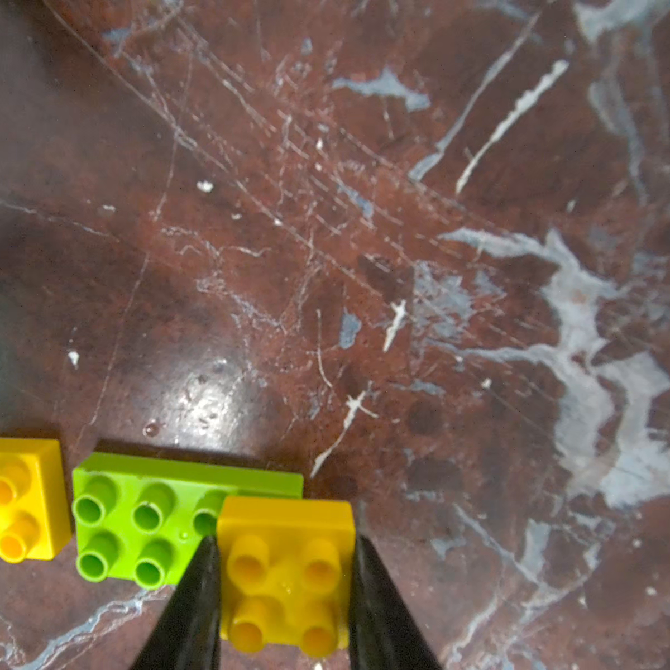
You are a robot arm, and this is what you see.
Moving the lime-green brick @ (147, 506) which way, right or left, would make it less off-centre in the picture? Answer: right
Stitching this image onto the right end of a panorama, would the lime-green brick @ (147, 506) sit nearer the stitch line than the far edge? Answer: yes
